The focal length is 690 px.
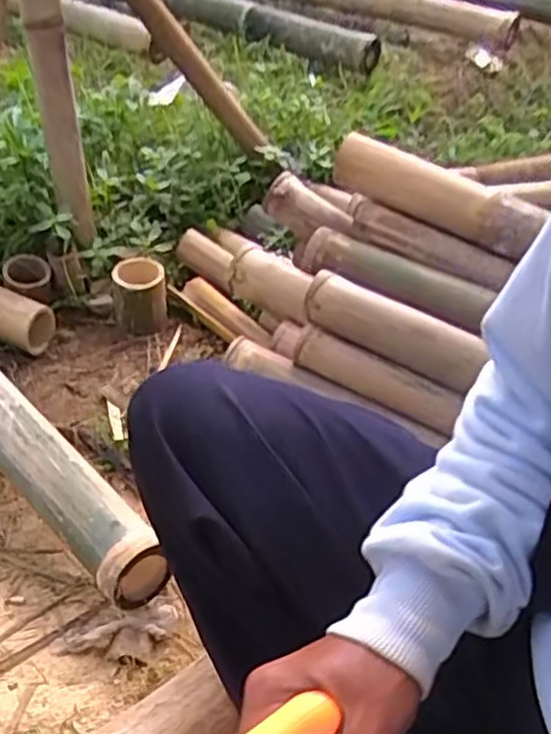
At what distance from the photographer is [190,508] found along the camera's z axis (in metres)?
0.472

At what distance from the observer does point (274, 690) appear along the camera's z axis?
32.5 centimetres

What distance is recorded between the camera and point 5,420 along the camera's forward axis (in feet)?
2.579

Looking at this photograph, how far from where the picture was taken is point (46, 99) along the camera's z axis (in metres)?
1.054

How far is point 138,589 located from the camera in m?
0.688

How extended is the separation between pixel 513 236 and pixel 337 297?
23.3cm

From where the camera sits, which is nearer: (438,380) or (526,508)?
(526,508)

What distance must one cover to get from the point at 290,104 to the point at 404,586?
1304 mm

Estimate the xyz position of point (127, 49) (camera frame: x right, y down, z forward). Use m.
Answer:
(-0.324, -0.634, 1.636)

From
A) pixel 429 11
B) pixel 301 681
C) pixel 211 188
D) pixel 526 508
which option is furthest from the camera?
pixel 429 11

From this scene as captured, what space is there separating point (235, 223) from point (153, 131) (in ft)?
0.770

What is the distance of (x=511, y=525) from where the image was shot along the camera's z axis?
1.208 feet

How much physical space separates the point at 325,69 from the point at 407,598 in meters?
1.478

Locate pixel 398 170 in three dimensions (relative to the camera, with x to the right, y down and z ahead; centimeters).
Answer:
(16.2, -25.2, 109.1)

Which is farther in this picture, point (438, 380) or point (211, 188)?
point (211, 188)

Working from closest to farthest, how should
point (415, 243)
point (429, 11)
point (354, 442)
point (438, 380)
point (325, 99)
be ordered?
point (354, 442) → point (438, 380) → point (415, 243) → point (325, 99) → point (429, 11)

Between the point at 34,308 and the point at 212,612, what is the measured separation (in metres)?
0.714

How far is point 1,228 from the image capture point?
1.165m

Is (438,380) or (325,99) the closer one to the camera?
(438,380)

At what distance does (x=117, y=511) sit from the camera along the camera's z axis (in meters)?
0.695

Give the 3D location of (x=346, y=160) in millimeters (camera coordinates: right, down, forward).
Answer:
(91, -267, 1085)

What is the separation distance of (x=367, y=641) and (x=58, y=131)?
3.113 feet

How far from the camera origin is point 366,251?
3.471 ft
